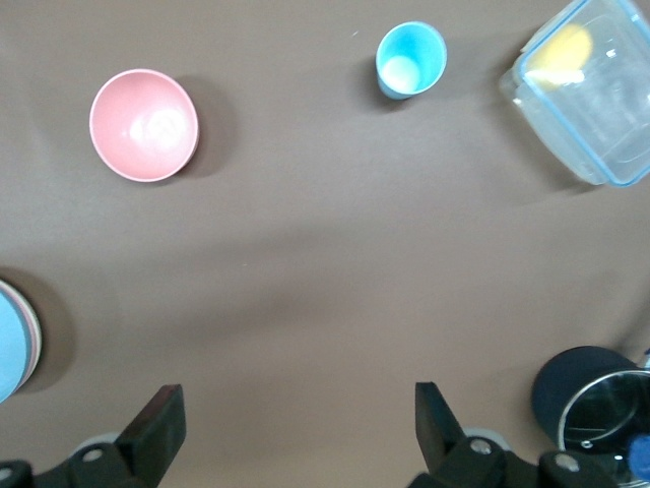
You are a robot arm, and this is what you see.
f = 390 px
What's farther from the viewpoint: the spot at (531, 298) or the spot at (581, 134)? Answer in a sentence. Comparing the spot at (581, 134) and the spot at (531, 298), the more distant object is the spot at (531, 298).
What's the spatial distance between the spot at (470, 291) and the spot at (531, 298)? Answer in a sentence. The direct distance between the spot at (470, 291) and the spot at (531, 298) works out to 8.8 cm.
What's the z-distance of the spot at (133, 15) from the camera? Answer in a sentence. The distance between the lens and the spot at (133, 15) is 51.5 cm.
